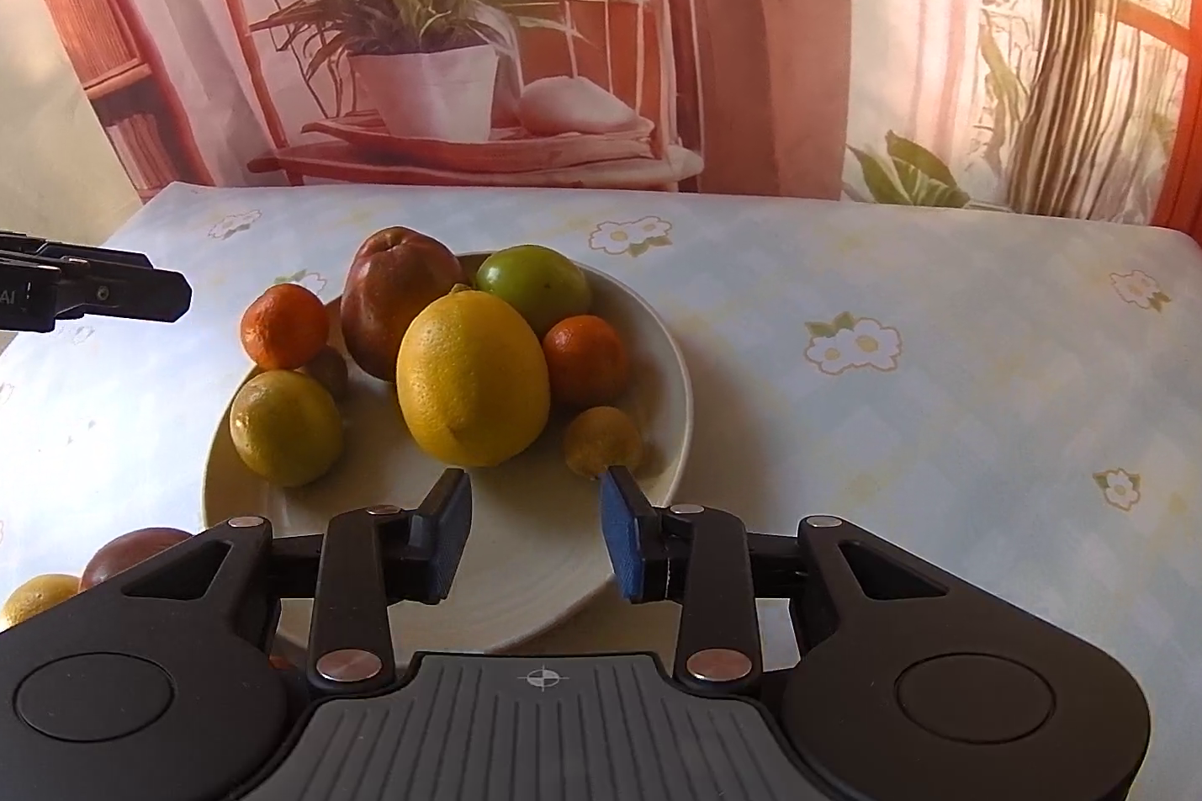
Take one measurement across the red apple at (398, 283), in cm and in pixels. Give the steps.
True size ≈ 6.0 cm
Endpoints: (349, 352), (431, 238)
Size in the image = √((431 - 349)² + (352 - 238)²) = 140 px
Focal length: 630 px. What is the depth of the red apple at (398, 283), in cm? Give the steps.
Depth = focal length · true size / size in the image = 630 · 6.0 / 140 = 27.0 cm
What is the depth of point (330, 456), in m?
0.245
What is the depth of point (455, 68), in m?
0.469
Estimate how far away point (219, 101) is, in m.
0.579
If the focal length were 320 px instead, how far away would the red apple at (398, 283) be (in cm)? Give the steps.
Depth = focal length · true size / size in the image = 320 · 6.0 / 140 = 13.7 cm
